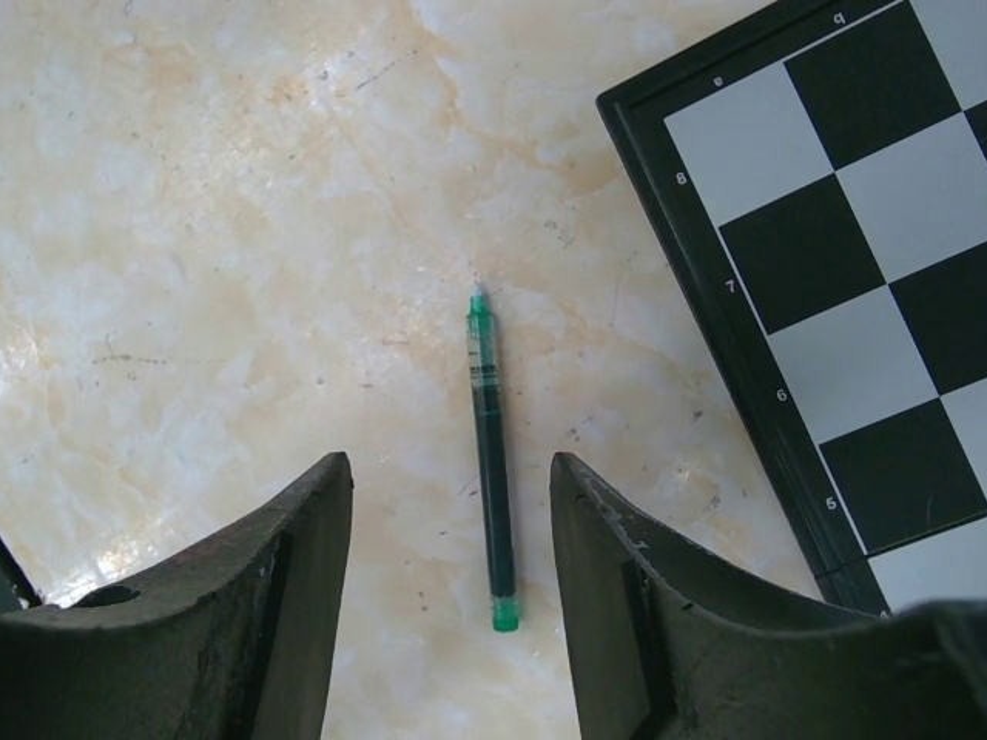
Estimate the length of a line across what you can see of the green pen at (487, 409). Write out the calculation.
True size ≈ 12.1 cm
Endpoints: (477, 284), (505, 631)
Apparent size = √((505 - 477)² + (631 - 284)²) = 348 px
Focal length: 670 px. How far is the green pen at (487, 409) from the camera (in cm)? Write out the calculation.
Distance = focal length × true size / apparent size = 670 × 12.1 / 348 = 23.3 cm
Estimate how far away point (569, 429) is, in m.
0.23
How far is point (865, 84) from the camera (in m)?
0.19
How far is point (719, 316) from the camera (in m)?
0.20
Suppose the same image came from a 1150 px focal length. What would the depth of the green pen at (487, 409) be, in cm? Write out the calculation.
Distance = focal length × true size / apparent size = 1150 × 12.1 / 348 = 40.0 cm
